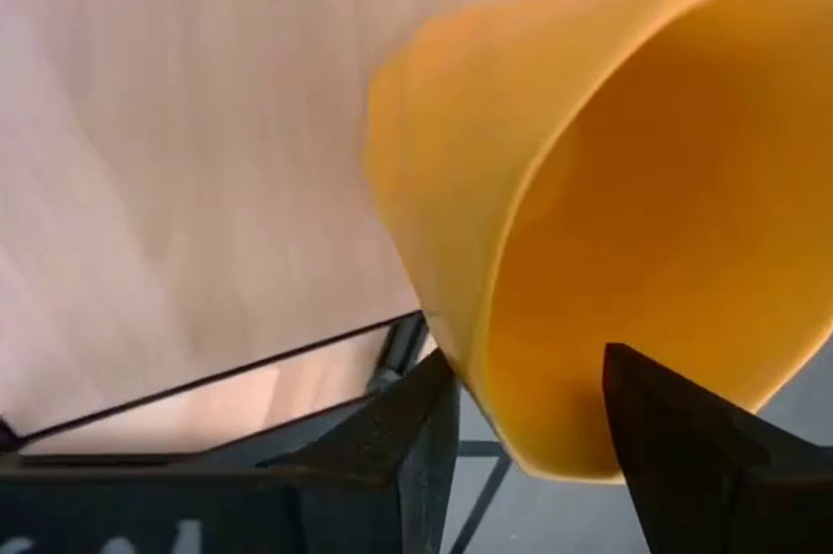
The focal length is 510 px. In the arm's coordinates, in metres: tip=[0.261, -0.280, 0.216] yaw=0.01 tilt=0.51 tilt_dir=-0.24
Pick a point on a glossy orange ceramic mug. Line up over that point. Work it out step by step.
Glossy orange ceramic mug: pixel (638, 152)
Where the gripper would land: (406, 231)
Offset right in the picture ≈ 0.051 m
Offset up in the picture ≈ 0.032 m
Picture right, in the arm's axes = (cos(yaw), sin(yaw)) = (cos(0.01), sin(0.01)) = (1.000, 0.010)
Picture up, in the arm's axes = (-sin(yaw), cos(yaw)) = (-0.010, 1.000)
Move = offset right · picture right + offset up · picture up = 0.051 · (1.000, 0.010) + 0.032 · (-0.010, 1.000) = (0.051, 0.033) m
Target = tip + move = (0.261, -0.280) + (0.051, 0.033) = (0.312, -0.247) m
Distance to move = √(0.051² + 0.033²) = 0.061 m
Already lined up (within 0.02 m)? 0.061 ≥ 0.02, so no
